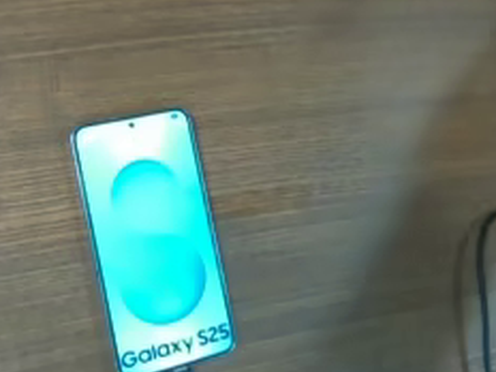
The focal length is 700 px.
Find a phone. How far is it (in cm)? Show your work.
Pixel: (140, 178)
Endpoints: (128, 118), (179, 363)
Apparent size = √((179 - 128)² + (363 - 118)²) = 250 px
Real size ≈ 14.2 cm
Depth = focal length × real size / apparent size = 700 × 14.2 / 250 = 39.8 cm
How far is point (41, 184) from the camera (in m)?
0.39
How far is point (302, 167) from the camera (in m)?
0.44
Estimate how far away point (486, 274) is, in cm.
47.6
